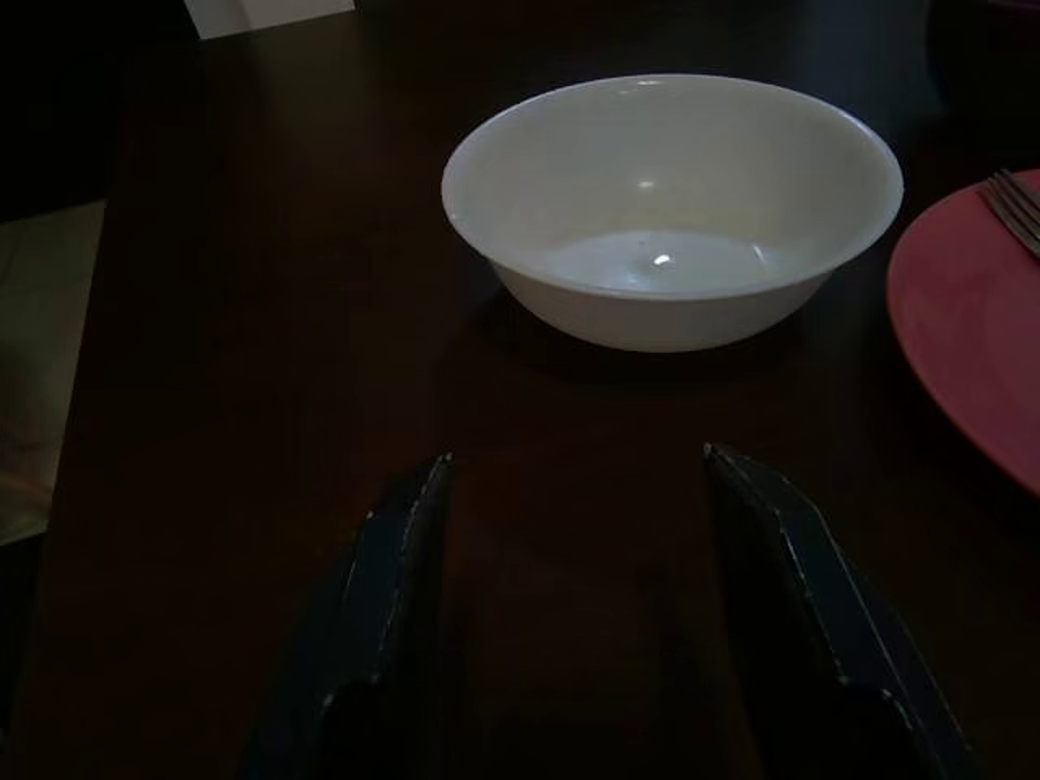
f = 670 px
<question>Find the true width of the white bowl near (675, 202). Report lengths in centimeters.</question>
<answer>13.9 cm</answer>
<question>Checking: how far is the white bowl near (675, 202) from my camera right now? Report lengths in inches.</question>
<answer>11.0 in</answer>
